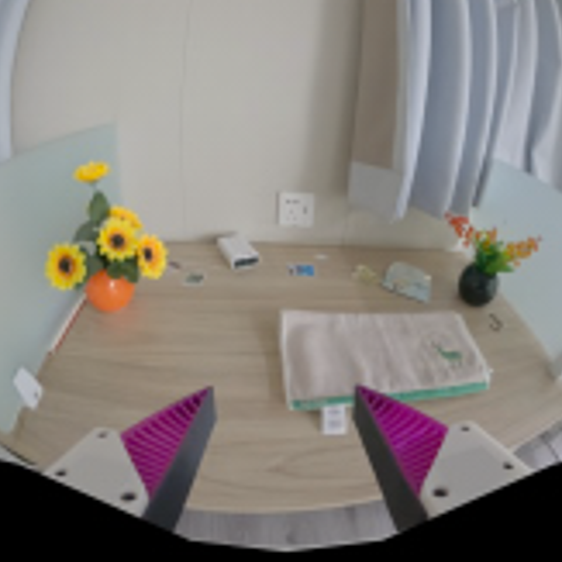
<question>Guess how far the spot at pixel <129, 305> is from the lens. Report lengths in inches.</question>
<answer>20.8</answer>
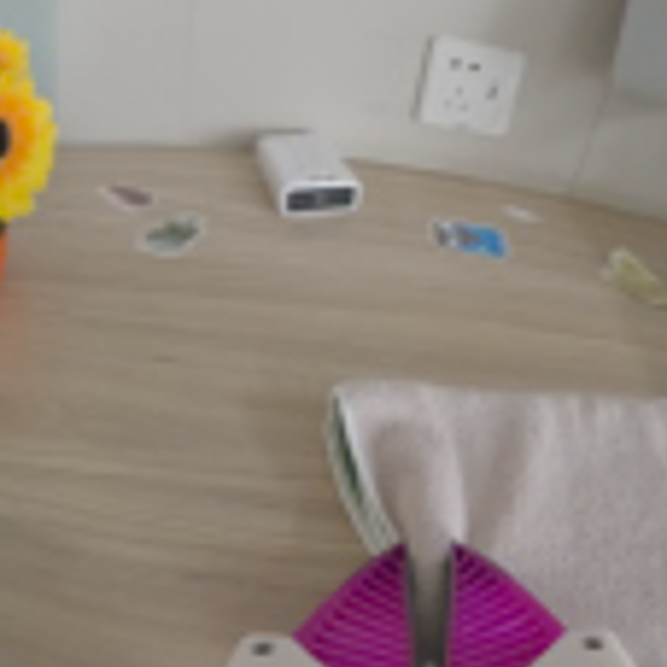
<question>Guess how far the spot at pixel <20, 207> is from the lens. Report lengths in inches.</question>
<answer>8.3</answer>
